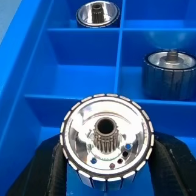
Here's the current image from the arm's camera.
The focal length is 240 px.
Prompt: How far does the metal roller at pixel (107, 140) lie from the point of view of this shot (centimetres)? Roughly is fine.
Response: 9 cm.

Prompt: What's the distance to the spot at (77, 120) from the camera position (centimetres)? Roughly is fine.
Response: 10 cm.

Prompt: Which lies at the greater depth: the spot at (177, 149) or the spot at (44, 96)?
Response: The spot at (44, 96).

